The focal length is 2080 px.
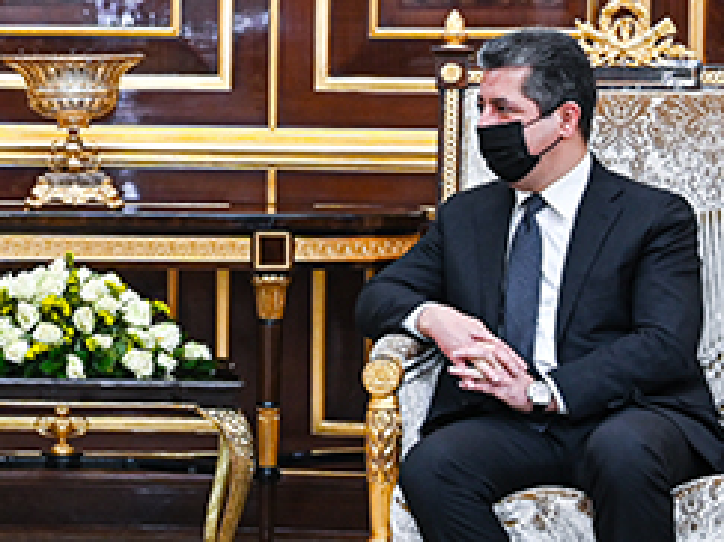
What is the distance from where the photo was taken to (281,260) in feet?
15.6

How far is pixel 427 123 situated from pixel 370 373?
1.87 meters

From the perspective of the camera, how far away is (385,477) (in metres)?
3.62

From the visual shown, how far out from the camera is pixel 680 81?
13.6 ft

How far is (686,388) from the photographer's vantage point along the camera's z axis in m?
3.67

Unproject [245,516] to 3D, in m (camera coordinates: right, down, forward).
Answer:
(-0.30, 0.64, 5.46)

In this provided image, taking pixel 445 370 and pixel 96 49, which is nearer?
pixel 445 370

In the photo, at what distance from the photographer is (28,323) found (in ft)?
12.4

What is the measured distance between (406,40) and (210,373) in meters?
1.75

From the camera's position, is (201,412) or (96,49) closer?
(201,412)

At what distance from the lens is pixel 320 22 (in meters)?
5.36

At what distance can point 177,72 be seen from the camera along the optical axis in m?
5.35

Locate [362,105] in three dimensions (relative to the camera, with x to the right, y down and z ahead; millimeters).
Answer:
(-1, -424, 5364)

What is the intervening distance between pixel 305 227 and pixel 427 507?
1392mm

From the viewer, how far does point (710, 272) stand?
4096 millimetres

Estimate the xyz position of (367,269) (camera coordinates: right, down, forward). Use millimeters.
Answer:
(13, -4, 5331)

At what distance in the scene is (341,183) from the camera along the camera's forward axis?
5.37m

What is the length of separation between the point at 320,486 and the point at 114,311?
1748 millimetres

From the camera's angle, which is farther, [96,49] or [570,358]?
[96,49]

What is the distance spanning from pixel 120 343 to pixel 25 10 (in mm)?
1730

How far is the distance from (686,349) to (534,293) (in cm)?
27
